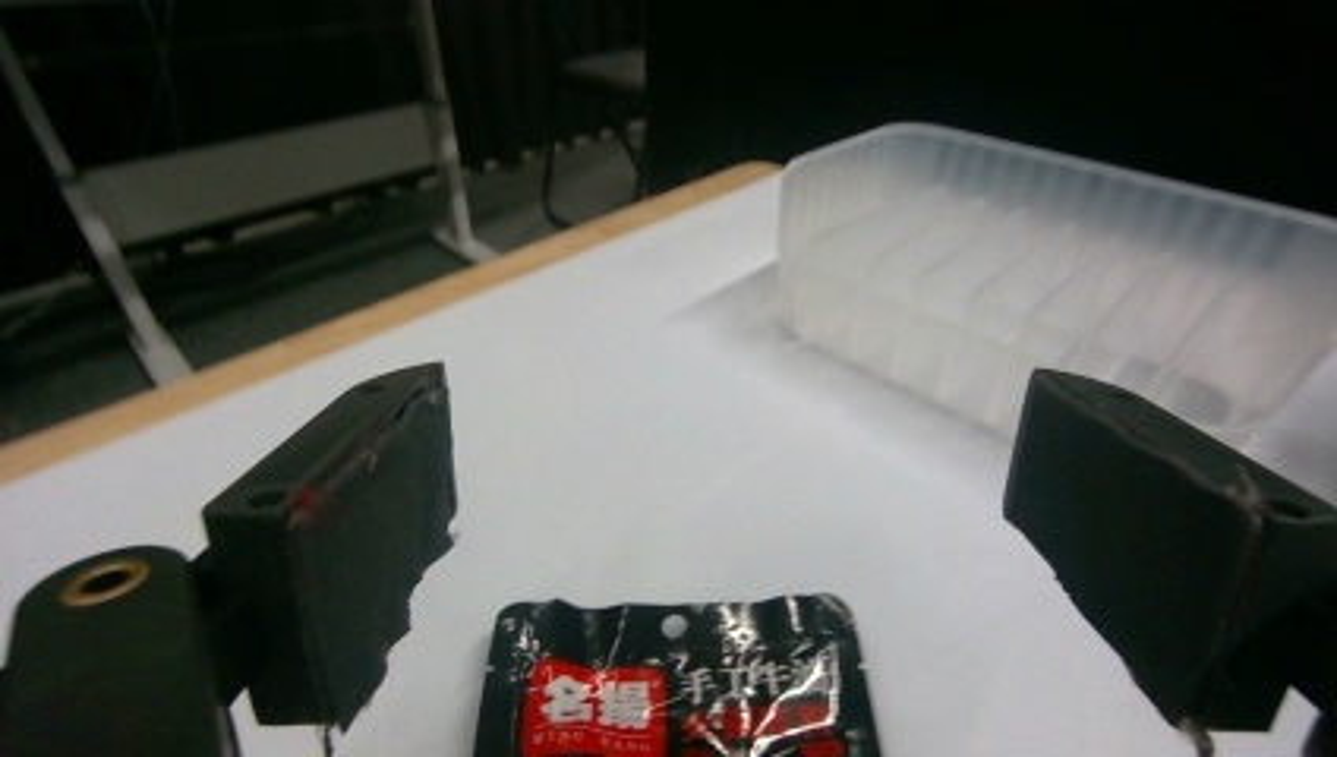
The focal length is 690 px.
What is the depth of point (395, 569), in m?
0.079
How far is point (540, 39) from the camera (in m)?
2.325
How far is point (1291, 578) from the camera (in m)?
0.062
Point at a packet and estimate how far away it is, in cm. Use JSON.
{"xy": [726, 679], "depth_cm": 21.1}
